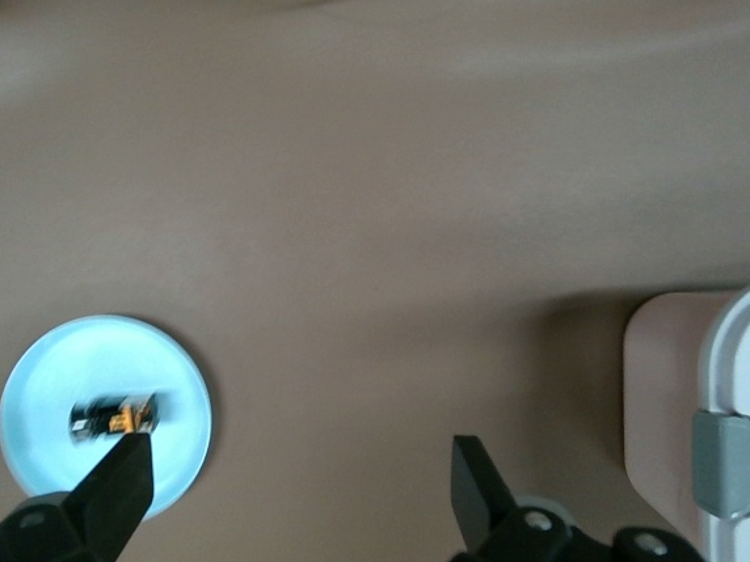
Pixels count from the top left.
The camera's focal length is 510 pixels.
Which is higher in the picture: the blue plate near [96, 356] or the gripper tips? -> the blue plate near [96, 356]
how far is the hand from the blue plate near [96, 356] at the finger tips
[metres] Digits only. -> 0.349
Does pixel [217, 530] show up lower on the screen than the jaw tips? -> yes
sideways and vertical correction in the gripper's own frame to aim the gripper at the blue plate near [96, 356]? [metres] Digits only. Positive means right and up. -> -0.202, -0.039
